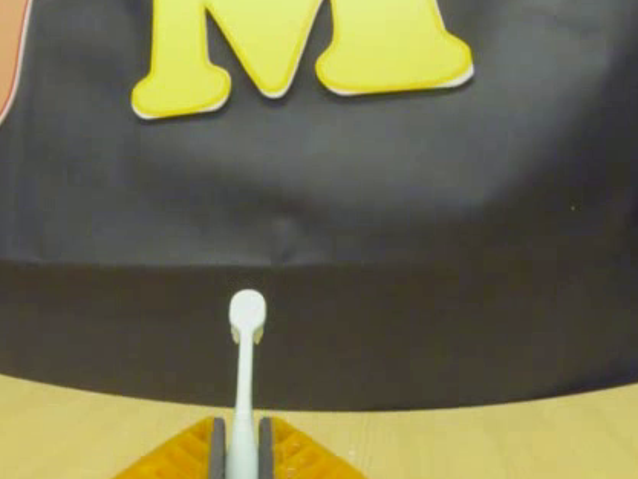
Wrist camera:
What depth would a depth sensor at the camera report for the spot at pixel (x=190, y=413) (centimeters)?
About 46.6 centimeters from the camera.

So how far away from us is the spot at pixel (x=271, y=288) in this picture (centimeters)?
Looks like 45.0 centimeters.

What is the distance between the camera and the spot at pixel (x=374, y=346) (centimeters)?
Roughly 45.0 centimeters.

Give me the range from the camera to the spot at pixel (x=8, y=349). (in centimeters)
Estimated at 50.7 centimeters.

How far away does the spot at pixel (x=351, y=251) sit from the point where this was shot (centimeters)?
Around 43.4 centimeters.

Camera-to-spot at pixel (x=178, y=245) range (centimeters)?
I'd estimate 45.9 centimeters.

